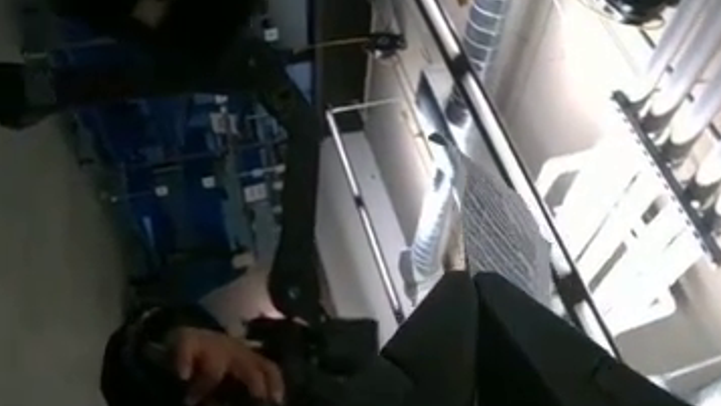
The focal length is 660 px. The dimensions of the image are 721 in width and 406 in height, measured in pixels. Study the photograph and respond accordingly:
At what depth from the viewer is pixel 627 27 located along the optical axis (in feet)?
9.24

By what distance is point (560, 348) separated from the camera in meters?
0.07

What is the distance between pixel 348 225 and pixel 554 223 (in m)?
2.61

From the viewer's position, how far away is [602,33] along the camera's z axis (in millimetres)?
3000

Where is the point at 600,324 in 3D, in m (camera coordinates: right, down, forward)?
(0.932, 0.470, 2.471)

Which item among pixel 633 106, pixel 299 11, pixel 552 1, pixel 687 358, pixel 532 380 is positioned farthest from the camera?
pixel 299 11

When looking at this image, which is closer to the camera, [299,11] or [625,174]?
[625,174]

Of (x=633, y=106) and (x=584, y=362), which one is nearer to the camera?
(x=584, y=362)

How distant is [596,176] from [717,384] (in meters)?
0.97

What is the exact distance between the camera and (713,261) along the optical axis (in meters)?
2.12

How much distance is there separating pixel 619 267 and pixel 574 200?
395 millimetres

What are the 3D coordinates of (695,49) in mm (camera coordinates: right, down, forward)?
(1082, -495, 2014)

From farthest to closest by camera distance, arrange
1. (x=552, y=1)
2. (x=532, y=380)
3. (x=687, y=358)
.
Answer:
(x=552, y=1)
(x=687, y=358)
(x=532, y=380)

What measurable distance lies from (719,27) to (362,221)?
3904mm

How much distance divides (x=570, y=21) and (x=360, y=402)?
3.48 metres

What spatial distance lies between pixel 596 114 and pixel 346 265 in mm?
2862

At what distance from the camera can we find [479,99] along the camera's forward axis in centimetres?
311.6

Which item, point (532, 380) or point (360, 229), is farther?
point (360, 229)

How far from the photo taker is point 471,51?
3.65 m

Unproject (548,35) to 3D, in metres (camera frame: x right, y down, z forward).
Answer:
(1.014, -0.904, 3.441)

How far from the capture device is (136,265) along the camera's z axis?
5550 mm

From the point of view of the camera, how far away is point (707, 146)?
213.6 centimetres

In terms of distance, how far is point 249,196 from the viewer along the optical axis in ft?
17.92
